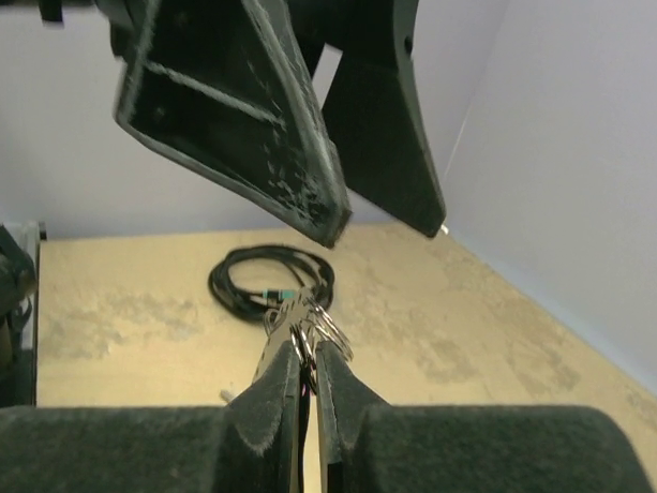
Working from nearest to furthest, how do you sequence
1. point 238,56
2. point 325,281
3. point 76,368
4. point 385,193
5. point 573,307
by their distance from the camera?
point 238,56
point 385,193
point 76,368
point 325,281
point 573,307

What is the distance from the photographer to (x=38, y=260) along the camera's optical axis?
23.65 inches

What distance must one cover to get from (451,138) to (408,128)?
799 mm

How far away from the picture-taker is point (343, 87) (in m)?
0.20

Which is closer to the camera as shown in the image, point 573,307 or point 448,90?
point 573,307

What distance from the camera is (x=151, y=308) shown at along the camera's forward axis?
0.56 metres

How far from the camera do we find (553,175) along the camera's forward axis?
0.76m

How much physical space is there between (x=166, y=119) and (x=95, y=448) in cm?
13.5

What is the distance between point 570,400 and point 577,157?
14.54 inches

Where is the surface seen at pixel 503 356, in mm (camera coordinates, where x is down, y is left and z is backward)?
(147, -233, -624)

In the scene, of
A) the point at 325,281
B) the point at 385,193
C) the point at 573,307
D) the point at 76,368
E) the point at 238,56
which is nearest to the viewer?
the point at 238,56

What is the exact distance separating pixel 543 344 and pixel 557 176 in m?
0.27

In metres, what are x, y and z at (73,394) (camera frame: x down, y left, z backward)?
(0.142, 0.245, -0.434)

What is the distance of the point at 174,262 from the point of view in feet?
2.16

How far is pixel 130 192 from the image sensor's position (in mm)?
687

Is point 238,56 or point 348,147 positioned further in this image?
point 348,147

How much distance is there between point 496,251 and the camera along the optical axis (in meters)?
0.87

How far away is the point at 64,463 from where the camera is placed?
31 mm

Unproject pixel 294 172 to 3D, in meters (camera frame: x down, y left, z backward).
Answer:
(-0.020, 0.009, -0.124)

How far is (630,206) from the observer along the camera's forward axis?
0.66 meters

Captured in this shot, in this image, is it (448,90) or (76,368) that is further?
(448,90)

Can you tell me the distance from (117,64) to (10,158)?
187 millimetres

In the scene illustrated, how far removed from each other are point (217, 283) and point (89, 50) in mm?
333
